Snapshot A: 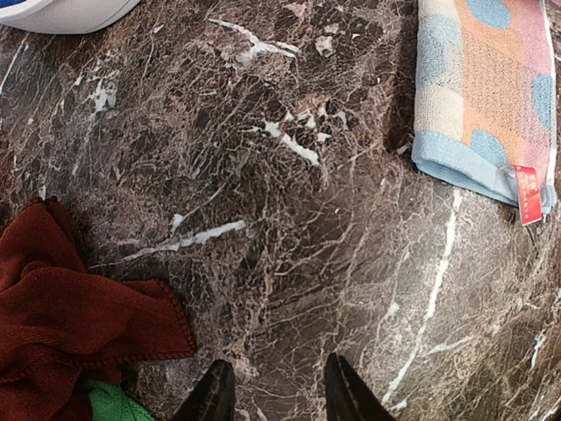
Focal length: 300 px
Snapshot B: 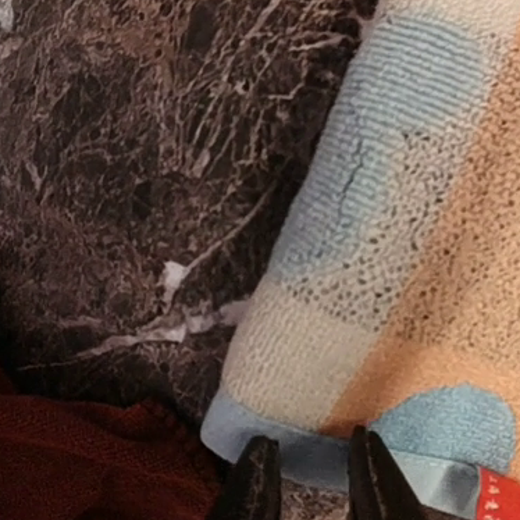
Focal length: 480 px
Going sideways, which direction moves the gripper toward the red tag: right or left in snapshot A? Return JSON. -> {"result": "right"}
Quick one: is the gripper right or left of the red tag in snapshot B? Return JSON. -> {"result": "left"}
